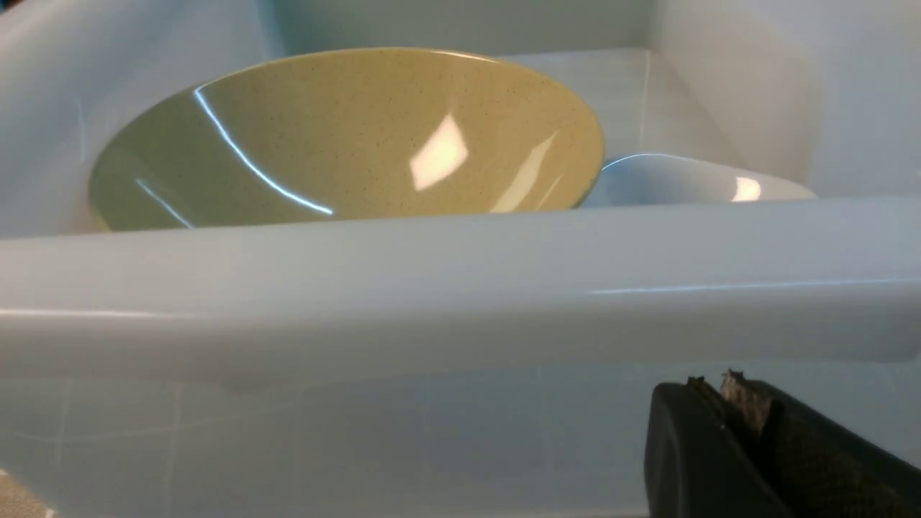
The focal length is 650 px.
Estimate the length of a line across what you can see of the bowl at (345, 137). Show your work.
Real size ≈ 22.3 cm
Edge pixels: (106, 147), (598, 122)
Apparent size = √((598 − 106)² + (147 − 122)²) = 493 px
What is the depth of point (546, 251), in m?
0.133
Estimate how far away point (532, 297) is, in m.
0.126
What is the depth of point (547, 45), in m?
0.596
